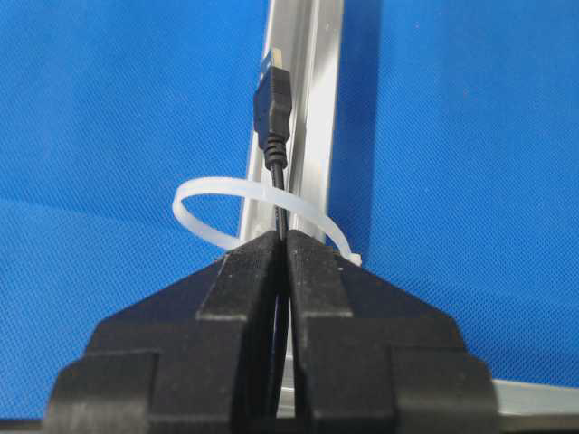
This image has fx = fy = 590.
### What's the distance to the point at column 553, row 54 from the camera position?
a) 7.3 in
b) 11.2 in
b

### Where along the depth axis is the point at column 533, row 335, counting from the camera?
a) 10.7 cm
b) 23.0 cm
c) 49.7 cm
b

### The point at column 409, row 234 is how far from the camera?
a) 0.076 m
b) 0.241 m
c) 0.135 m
b

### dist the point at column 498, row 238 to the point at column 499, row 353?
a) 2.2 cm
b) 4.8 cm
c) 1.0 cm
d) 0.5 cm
b

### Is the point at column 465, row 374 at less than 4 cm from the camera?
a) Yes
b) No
b

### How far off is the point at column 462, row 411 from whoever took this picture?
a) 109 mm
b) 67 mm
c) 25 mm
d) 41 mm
b

